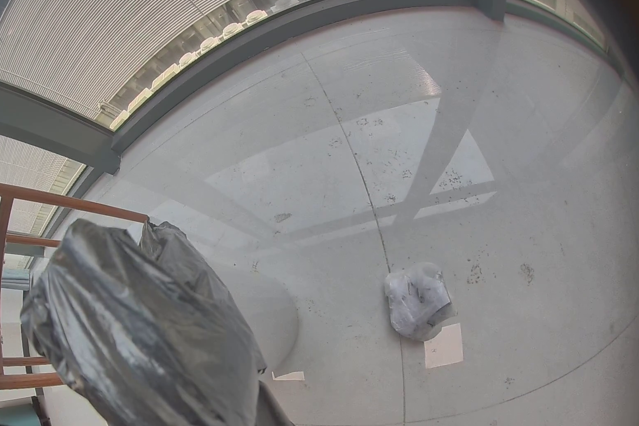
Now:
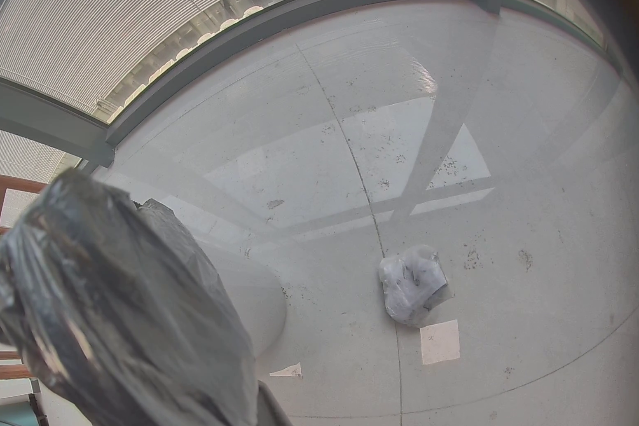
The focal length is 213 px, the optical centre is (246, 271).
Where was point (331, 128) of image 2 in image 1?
[338, 141]
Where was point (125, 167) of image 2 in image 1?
[131, 174]
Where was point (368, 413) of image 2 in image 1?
[372, 422]
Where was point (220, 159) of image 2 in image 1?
[227, 170]
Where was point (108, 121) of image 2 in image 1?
[113, 127]
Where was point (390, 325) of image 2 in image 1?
[395, 338]
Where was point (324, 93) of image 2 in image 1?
[331, 105]
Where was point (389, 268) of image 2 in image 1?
[394, 283]
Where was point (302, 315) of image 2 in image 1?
[309, 327]
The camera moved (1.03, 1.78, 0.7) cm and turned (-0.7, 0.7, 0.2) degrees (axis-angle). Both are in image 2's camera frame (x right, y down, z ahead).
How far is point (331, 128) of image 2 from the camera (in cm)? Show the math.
Match in image 1: (338, 141)
Lens distortion: too large to triangulate
Estimated depth ≈ 34.4 cm
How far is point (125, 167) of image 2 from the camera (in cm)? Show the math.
Match in image 1: (131, 174)
Lens distortion: too large to triangulate
Estimated depth ≈ 66.3 cm
